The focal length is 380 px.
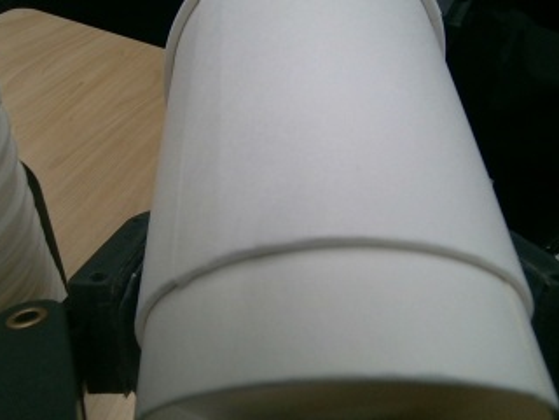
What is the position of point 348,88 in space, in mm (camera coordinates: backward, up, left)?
(-71, 23, -13)

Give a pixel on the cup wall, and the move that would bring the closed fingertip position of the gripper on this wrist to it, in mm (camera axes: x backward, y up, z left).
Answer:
(315, 202), offset (53, 9, 0)

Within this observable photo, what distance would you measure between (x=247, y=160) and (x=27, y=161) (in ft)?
1.143

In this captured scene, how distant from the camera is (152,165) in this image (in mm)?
366

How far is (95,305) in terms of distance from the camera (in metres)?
0.073

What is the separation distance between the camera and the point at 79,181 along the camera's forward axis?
1.089 feet

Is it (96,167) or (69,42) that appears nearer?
(96,167)

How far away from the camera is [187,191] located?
0.232ft

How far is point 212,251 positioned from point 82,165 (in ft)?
1.100

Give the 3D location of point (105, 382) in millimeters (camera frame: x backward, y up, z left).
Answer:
(-79, -37, 37)

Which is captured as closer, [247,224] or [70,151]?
[247,224]

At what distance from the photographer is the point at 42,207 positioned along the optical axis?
0.621 ft

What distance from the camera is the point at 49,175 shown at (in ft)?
1.077

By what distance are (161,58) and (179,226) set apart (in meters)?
0.508

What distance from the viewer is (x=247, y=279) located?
2.25 inches

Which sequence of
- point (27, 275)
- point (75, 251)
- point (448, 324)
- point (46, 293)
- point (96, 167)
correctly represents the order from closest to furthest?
point (448, 324)
point (27, 275)
point (46, 293)
point (75, 251)
point (96, 167)

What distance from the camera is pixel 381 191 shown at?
61 mm

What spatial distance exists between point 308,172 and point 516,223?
1.497 ft
